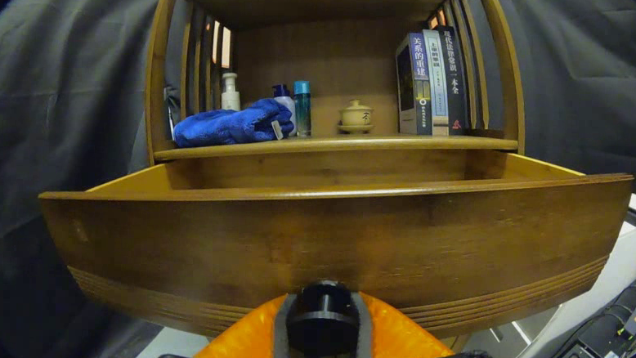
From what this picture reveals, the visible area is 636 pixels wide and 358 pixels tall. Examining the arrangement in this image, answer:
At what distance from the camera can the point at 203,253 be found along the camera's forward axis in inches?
6.68

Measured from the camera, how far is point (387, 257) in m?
0.159

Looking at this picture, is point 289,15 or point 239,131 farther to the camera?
point 289,15

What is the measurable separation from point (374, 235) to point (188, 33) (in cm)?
56.0

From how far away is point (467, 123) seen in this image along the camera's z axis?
0.478 m

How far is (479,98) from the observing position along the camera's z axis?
0.414 metres

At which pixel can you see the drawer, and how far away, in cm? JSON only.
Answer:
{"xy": [333, 236], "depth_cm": 15.9}

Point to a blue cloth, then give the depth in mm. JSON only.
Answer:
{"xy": [231, 126], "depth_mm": 391}

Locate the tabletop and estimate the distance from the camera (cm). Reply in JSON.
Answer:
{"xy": [416, 142], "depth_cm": 33.4}

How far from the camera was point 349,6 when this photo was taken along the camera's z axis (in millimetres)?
548

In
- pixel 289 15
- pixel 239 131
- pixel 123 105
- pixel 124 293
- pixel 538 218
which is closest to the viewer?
pixel 538 218

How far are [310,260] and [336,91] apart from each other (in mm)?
618

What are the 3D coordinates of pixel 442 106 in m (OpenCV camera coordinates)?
(0.250, -0.170, 0.482)

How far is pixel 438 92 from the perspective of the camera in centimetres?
47.5

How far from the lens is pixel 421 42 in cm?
45.8

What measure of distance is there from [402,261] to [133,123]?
47.17 inches

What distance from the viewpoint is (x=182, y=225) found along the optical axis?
16.6cm

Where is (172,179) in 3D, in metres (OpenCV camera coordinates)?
(-0.230, -0.001, 0.378)

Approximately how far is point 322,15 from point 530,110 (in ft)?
3.796

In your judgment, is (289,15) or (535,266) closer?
(535,266)

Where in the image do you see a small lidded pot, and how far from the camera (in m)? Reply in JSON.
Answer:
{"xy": [356, 116], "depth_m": 0.602}
